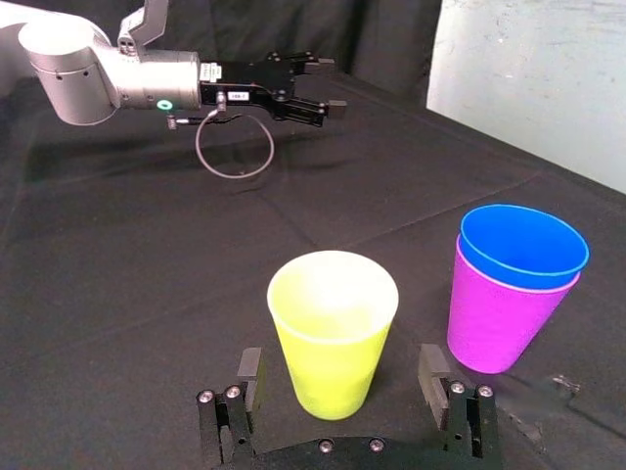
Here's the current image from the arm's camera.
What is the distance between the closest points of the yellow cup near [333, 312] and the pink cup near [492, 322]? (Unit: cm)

~4.5 centimetres.

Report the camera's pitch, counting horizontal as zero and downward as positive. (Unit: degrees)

~36 degrees.

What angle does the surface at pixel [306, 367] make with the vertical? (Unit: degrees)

~8 degrees.

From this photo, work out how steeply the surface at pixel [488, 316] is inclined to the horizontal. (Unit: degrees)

~82 degrees.

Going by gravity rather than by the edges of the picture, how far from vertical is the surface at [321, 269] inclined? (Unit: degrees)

~18 degrees.

